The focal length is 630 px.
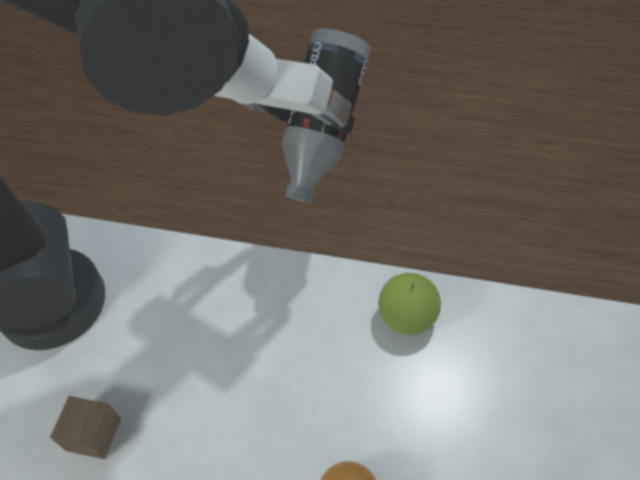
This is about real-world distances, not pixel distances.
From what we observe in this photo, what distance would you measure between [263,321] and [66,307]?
0.763 feet

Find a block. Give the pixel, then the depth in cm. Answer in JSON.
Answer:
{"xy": [86, 427], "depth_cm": 66.9}

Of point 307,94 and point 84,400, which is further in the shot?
point 84,400

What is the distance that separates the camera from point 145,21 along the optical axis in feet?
1.28

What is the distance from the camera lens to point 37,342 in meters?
0.75

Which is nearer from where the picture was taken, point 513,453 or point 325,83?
point 325,83

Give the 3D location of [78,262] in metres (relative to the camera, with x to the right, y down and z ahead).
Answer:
(-0.310, 0.029, 0.807)

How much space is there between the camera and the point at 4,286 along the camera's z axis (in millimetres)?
672

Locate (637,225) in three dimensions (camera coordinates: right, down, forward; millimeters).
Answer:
(827, -38, 1639)

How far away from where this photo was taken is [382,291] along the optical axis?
0.75 m

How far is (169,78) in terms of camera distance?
428 mm

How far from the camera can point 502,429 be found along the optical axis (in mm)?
703

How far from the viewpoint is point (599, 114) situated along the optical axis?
187.8 cm

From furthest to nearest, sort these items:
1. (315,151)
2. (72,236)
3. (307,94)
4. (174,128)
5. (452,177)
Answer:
(174,128), (452,177), (72,236), (315,151), (307,94)

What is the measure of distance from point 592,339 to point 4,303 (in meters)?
0.68

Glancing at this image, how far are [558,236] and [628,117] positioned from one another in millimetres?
523

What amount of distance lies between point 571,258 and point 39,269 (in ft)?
4.27

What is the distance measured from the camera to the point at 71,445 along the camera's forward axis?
2.206 feet
